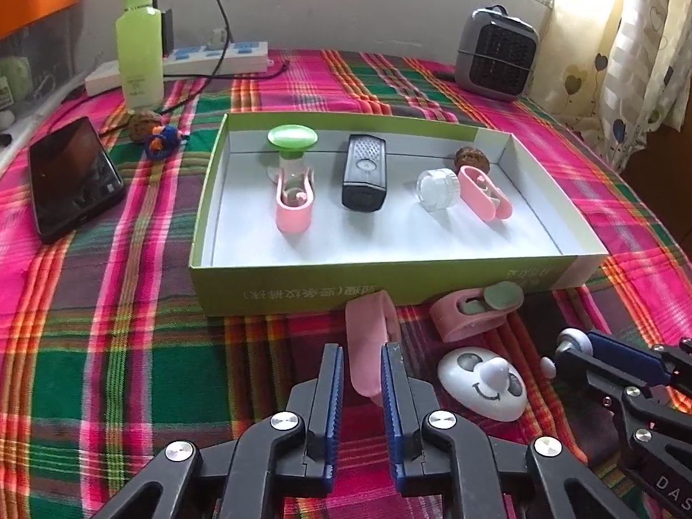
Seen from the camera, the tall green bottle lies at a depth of 8 inches.
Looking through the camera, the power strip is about 14 inches away.
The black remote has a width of 1 inch.
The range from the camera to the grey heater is 15 inches.
